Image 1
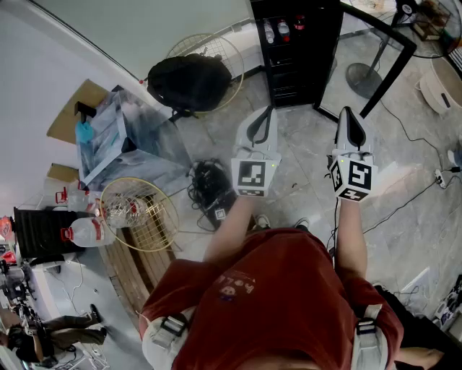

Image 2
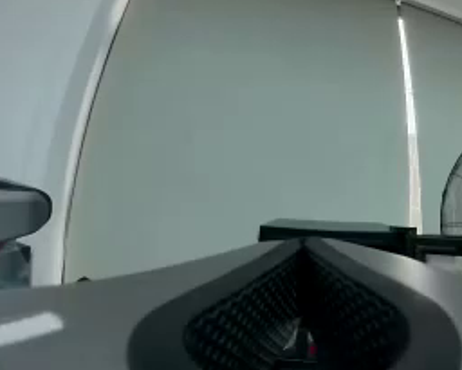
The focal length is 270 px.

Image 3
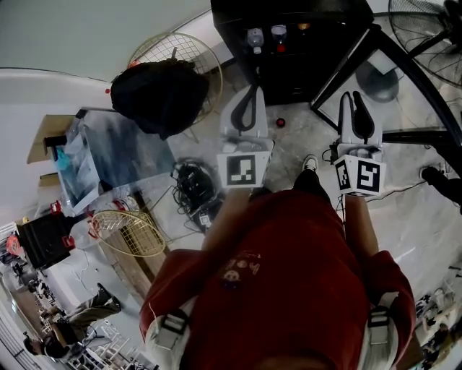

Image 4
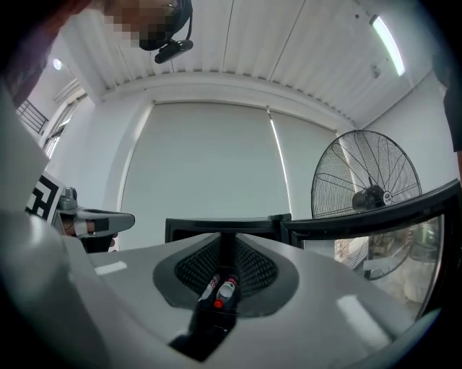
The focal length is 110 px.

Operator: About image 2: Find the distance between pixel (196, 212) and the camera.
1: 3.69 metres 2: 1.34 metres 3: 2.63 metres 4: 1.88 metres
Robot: 2
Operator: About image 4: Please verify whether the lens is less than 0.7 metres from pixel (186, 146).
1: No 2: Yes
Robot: 1
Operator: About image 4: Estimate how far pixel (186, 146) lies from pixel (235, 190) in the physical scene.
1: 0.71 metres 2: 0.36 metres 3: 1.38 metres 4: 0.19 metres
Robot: 1
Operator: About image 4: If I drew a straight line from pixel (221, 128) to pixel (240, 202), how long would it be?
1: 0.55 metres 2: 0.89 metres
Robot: 2
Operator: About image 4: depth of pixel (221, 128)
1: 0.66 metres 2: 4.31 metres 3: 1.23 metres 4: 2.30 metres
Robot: 3
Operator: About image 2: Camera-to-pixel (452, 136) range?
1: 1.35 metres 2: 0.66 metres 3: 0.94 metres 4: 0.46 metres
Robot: 1
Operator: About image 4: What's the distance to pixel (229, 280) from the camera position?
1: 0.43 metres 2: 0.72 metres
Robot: 1
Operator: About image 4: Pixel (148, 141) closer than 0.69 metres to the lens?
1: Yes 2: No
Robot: 2
